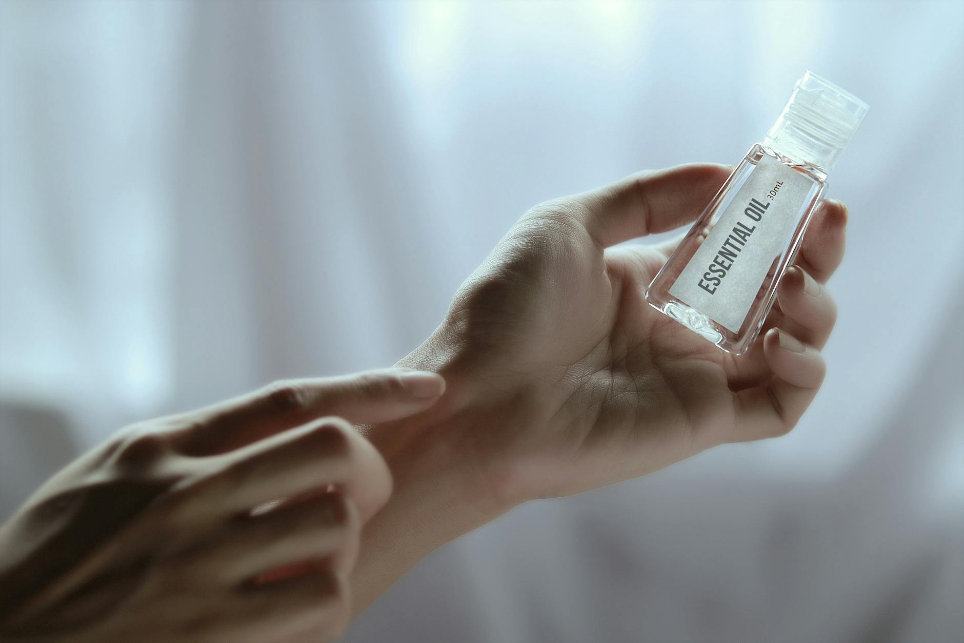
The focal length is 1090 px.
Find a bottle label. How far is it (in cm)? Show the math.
Position in the image: (744, 244)
Edges: (702, 311), (790, 170)
Size in pixels = √((790 − 702)² + (311 − 170)²) = 166 px
Real size ≈ 4.6 cm
Distance from the camera = focal length × real size / size in pixels = 1090 × 4.6 / 166 = 30.2 cm
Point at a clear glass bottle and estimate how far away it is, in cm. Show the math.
Position in the image: (758, 219)
Edges: (690, 329), (837, 88)
Size in pixels = √((837 − 690)² + (329 − 88)²) = 282 px
Real size ≈ 7.9 cm
Distance from the camera = focal length × real size / size in pixels = 1090 × 7.9 / 282 = 30.5 cm
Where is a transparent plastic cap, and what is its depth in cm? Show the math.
Position in the image: (817, 121)
Edges: (784, 154), (848, 92)
Size in pixels = √((848 − 784)² + (154 − 92)²) = 89 px
Real size ≈ 2.5 cm
Distance from the camera = focal length × real size / size in pixels = 1090 × 2.5 / 89 = 30.6 cm
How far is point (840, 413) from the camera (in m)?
0.394
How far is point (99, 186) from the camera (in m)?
0.408
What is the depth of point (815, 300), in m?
0.321
